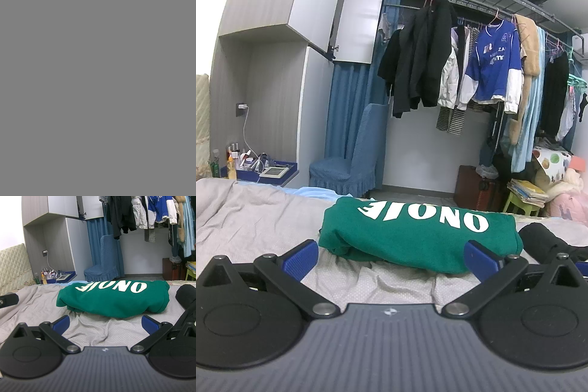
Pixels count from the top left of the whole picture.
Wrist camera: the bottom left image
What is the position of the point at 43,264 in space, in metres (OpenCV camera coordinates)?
(-0.802, -0.427, 1.466)

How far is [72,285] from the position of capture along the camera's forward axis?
0.584 m

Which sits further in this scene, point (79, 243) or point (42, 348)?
point (79, 243)

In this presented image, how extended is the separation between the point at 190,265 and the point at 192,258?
22.7 centimetres

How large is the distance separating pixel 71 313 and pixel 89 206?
198.2 centimetres

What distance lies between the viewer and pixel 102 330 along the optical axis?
417 millimetres

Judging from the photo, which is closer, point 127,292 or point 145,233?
point 127,292

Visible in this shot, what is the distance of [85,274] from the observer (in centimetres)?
175.2

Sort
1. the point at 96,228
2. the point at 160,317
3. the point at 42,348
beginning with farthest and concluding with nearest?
1. the point at 96,228
2. the point at 160,317
3. the point at 42,348

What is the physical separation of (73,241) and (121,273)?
1.129 m

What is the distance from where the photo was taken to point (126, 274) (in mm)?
2245

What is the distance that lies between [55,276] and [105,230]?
121.4 centimetres

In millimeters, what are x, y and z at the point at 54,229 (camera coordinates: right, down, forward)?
(-625, -885, 1279)

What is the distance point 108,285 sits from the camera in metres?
0.510

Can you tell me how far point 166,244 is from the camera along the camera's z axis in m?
1.690

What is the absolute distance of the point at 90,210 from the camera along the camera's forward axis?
1635mm

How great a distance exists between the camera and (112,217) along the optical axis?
107.2 centimetres
